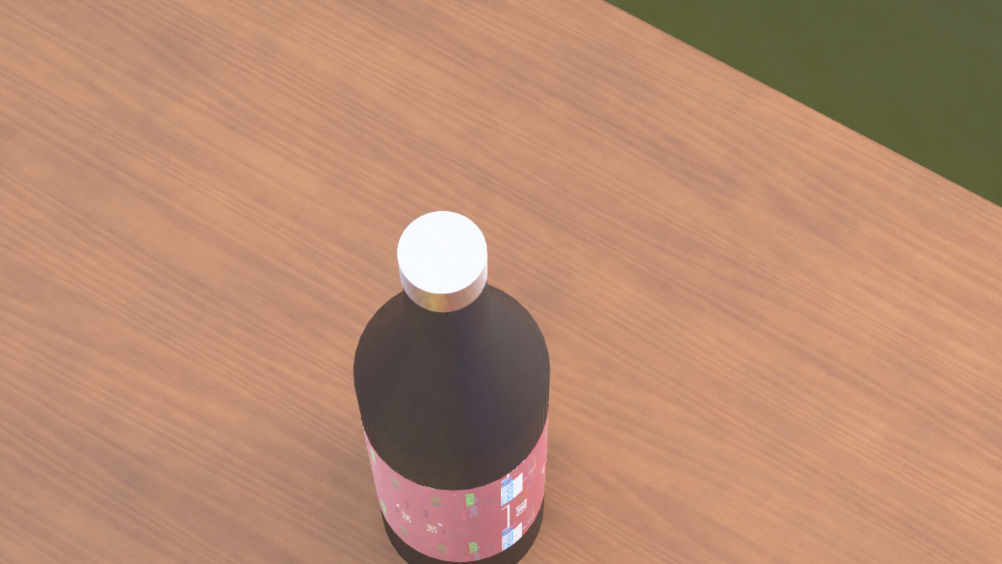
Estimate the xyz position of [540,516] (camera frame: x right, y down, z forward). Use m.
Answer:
(0.018, 0.107, 0.960)

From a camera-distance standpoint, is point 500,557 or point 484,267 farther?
point 500,557

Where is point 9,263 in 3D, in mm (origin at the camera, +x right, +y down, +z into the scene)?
(-241, -9, 1030)

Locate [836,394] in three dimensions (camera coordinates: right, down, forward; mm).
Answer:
(160, 53, 1002)

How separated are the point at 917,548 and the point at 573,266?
21.2 centimetres

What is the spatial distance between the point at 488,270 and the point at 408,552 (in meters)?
0.154

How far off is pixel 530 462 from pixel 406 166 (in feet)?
0.813

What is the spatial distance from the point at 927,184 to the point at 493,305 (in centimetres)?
35.0

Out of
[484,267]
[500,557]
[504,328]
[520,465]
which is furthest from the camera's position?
[500,557]

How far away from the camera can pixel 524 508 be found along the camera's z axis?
0.899m

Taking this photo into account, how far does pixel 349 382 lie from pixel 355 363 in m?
0.198

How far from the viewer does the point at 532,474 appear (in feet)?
2.839

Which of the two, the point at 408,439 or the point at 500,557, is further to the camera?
the point at 500,557

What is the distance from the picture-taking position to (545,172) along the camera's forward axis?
1047mm

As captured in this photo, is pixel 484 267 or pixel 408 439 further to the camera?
pixel 408 439

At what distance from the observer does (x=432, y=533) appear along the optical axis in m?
0.893

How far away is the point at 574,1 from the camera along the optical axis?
108.4 cm

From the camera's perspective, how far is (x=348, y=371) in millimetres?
1008

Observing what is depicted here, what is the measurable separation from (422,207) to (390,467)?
0.235m

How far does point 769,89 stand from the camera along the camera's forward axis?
41.88 inches

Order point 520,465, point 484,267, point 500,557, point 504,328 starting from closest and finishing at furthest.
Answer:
1. point 484,267
2. point 504,328
3. point 520,465
4. point 500,557

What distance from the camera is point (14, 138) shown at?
1.056m

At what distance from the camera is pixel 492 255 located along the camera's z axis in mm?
1030
